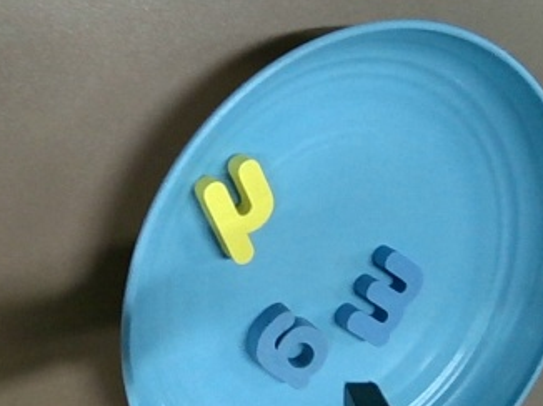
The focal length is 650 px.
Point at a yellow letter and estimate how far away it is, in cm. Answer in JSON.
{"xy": [235, 212], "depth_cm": 21.9}
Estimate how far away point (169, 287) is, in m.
0.22
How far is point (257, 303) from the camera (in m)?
0.24
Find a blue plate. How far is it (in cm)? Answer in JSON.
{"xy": [462, 175], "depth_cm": 26.4}
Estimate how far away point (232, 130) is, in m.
0.22
